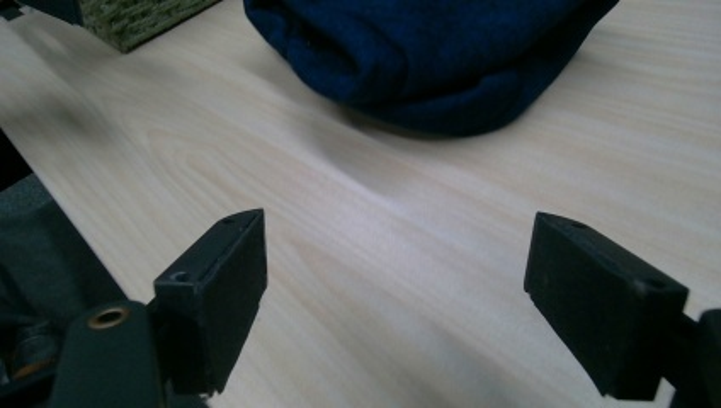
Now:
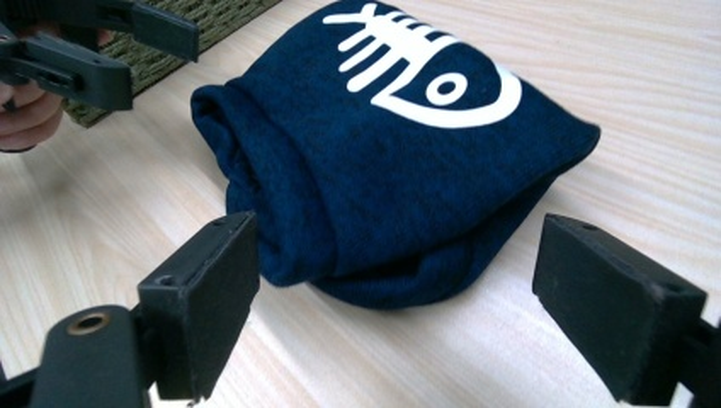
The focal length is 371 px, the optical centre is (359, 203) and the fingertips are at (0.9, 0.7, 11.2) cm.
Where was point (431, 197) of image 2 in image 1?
[487, 25]
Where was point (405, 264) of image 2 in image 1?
[467, 81]
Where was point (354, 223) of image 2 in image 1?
[421, 42]
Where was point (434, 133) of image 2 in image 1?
out of view
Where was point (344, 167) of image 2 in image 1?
[405, 8]
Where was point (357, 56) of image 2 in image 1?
out of view
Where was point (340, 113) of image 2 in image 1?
out of view
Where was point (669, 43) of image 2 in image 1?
out of view
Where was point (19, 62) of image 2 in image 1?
out of view
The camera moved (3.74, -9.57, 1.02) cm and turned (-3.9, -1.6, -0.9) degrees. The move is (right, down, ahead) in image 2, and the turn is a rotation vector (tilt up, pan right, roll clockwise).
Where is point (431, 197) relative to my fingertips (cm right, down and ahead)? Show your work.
Same point in image 1: (487, 25)
Lens distortion: small
With the camera's turn undone = (487, 25) rotated by (3.9, 1.6, 0.9) degrees = (507, -7)
Parallax in y = -7 - 197 = -204 px
Pixels from centre = -7 - 203 = -210 px
Depth = (focal length * move down - pixels from centre * move ahead) / parallax = (371 * (-9.57) - (-210) * 1.02) / (-204) = (-3550.47 - (-214.2)) / (-204) = -3336.27 / (-204) = 16.4 cm
Right of the camera = (x - centre x) * depth / focal length = (431 - 359) * 16.4 / 371 = 3.2 cm
Down from the camera = (y - centre y) * depth / focal length = (197 - 203) * 16.4 / 371 = -0.3 cm
From the fingertips = (right, down, depth) - fingertips = (3.2, -0.3, 16.4) - (0.9, 0.7, 11.2) = (2.3, -1.0, 5.2) cm
Between the fingers? no
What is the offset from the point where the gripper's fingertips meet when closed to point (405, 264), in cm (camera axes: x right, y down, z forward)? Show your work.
Same point in image 1: (467, 81)
Lens distortion: small
With the camera's turn undone = (467, 81) rotated by (3.9, 1.6, 0.9) degrees = (483, 53)
Parallax in y = 53 - 264 = -211 px
Pixels from centre = 53 - 203 = -150 px
Depth = (focal length * move down - pixels from centre * move ahead) / parallax = (371 * (-9.57) - (-150) * 1.02) / (-211) = (-3550.47 - (-153)) / (-211) = -3397.47 / (-211) = 16.1 cm
Right of the camera = (x - centre x) * depth / focal length = (405 - 359) * 16.1 / 371 = 2.0 cm
Down from the camera = (y - centre y) * depth / focal length = (264 - 203) * 16.1 / 371 = 2.6 cm
From the fingertips = (right, down, depth) - fingertips = (2.0, 2.6, 16.1) - (0.9, 0.7, 11.2) = (1.1, 1.9, 4.9) cm
Between the fingers? no
